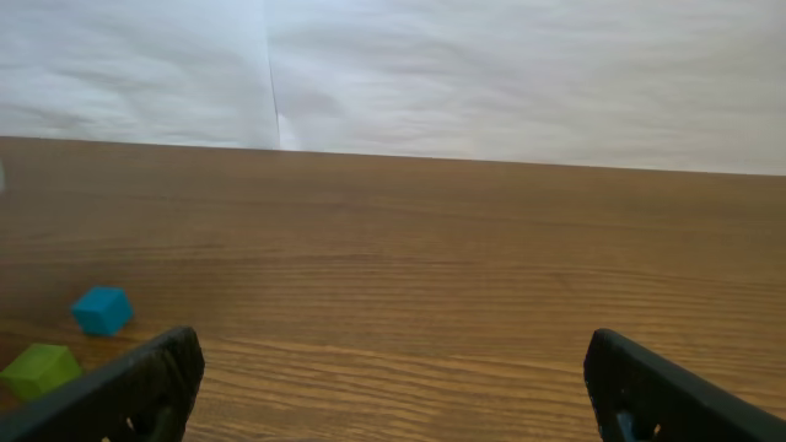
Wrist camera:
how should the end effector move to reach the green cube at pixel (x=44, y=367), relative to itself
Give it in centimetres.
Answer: left: 22.9 cm, down: 13.2 cm, forward: 10.9 cm
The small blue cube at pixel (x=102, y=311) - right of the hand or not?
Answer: no
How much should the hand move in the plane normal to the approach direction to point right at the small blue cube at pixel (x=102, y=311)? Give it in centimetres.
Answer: left: 22.7 cm, down: 13.1 cm
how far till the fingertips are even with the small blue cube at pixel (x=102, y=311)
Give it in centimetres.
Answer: about 16.3 cm
